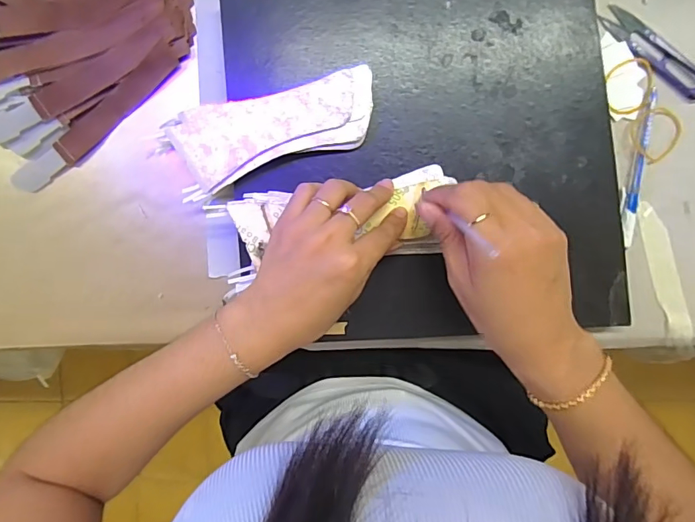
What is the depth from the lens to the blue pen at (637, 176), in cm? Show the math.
Edges: (651, 84), (624, 246)
Real span across the view ≈ 13.5 cm
Span in pixels = √((651 − 624)² + (246 − 84)²) = 164 px
Focal length ≈ 450 px
Depth = focal length × real span / span in pixels = 450 × 13.5 / 164 = 37.0 cm
